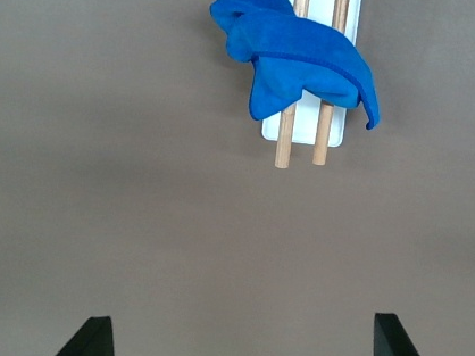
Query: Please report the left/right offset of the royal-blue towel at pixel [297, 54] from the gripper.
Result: right: 3.1 centimeters
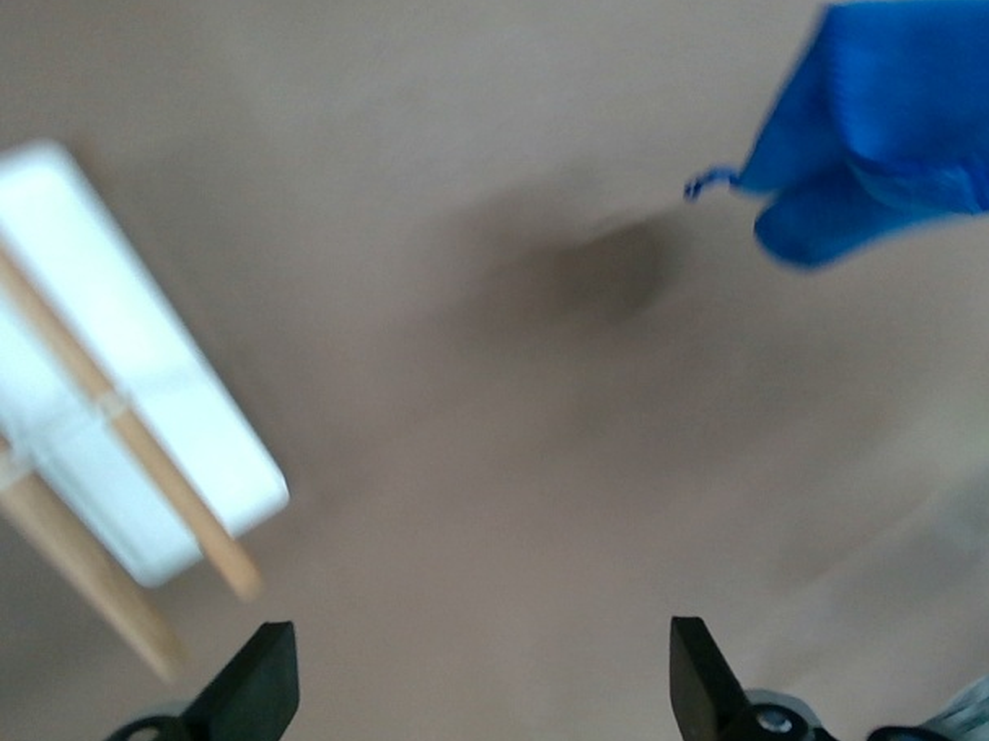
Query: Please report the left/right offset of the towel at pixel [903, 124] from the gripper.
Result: right: 17.9 centimeters
